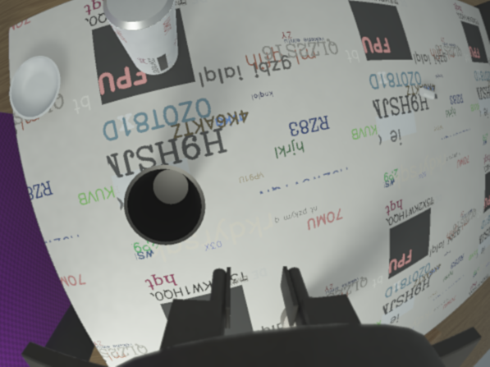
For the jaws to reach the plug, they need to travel 31.8 centimetres to the right, 9.9 centimetres up and 28.0 centimetres forward.
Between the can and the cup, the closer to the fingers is the can.
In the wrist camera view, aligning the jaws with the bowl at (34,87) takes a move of 25.4 centimetres to the left and 9.8 centimetres up.
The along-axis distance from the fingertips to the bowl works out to 18.5 centimetres.
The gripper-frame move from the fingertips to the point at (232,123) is 0.9 centimetres to the left, 3.8 centimetres up and 22.3 centimetres forward.
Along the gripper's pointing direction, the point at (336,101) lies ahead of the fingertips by 25.4 centimetres.
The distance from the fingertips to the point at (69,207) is 27.5 centimetres.
